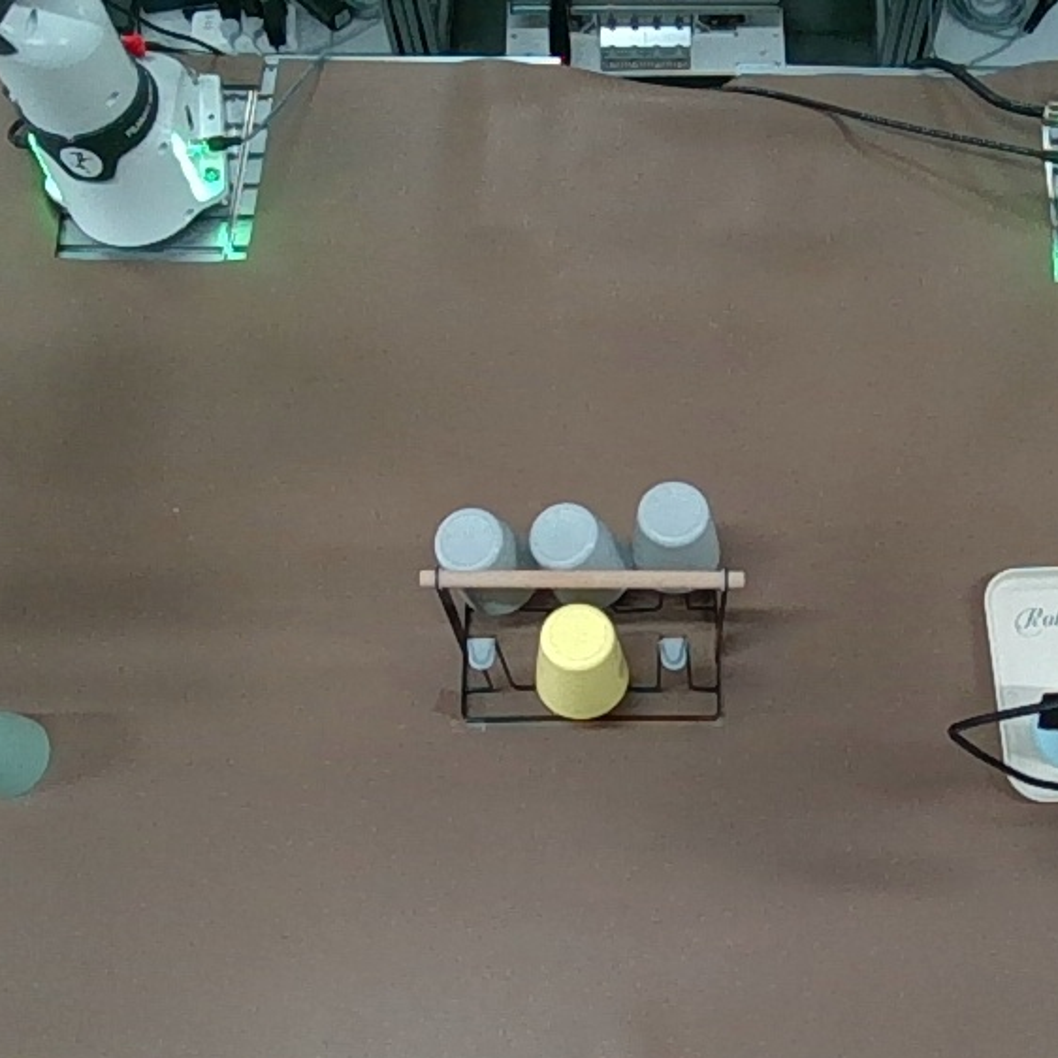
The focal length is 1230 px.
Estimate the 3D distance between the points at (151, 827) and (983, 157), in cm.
107.6
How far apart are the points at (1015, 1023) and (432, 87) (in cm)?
112.0
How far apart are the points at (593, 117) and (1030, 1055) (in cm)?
102.9
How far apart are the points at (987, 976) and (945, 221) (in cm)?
77.1
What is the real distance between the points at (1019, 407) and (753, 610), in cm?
34.2
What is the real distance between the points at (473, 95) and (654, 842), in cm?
83.7
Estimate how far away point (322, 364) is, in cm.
123.0
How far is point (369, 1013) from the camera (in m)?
1.03
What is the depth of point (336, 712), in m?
1.11
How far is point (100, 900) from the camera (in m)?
1.05
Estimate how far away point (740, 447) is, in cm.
119.6
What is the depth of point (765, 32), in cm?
223.9
